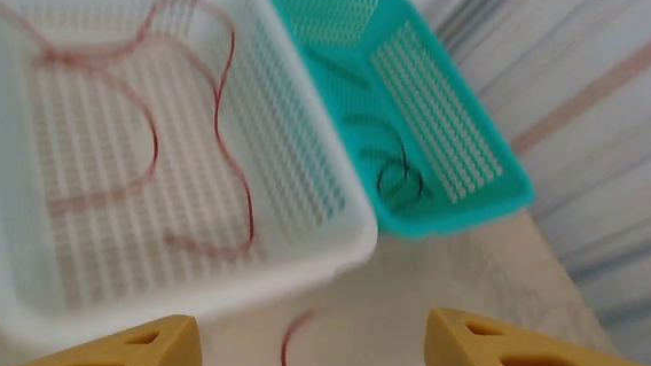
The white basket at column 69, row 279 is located 28.8 centimeters from the end effector's fingertips.
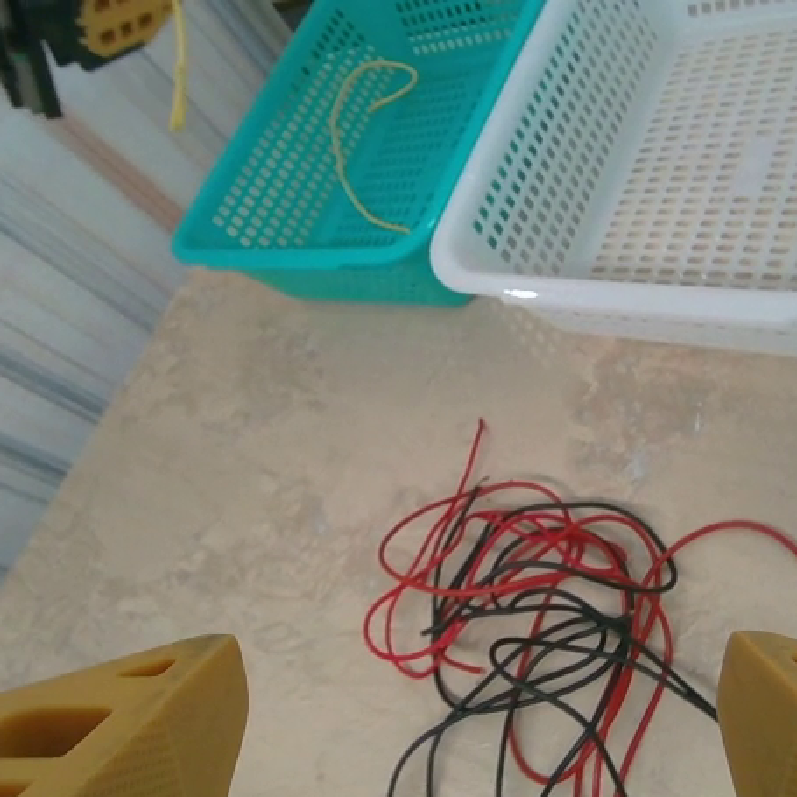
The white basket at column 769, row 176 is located 43.0 centimeters from the end effector's fingertips.
